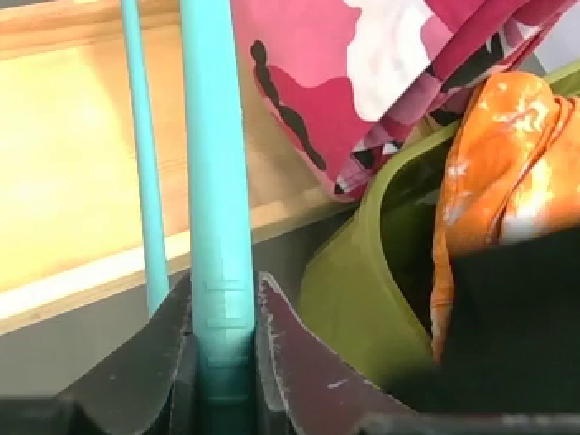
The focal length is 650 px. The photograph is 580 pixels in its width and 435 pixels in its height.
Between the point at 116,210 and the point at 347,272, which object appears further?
the point at 116,210

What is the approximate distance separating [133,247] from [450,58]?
0.907 feet

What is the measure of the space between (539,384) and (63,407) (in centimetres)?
31.7

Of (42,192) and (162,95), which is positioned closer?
(42,192)

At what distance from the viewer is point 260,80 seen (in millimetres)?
470

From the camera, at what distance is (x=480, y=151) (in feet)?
1.396

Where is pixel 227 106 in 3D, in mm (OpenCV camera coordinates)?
(-11, -20, 114)

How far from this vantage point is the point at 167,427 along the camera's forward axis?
71 millimetres

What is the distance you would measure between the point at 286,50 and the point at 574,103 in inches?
8.27

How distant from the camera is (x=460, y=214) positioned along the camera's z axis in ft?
1.314

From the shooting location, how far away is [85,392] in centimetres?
7.8

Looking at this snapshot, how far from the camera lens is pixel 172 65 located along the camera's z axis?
578mm

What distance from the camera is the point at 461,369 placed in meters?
0.349

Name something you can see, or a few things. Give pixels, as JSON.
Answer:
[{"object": "teal hanger", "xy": [212, 139]}]

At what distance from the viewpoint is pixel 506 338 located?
0.340 m

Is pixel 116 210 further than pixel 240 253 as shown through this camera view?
Yes

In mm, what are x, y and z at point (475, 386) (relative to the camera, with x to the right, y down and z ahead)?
(93, 85, 338)
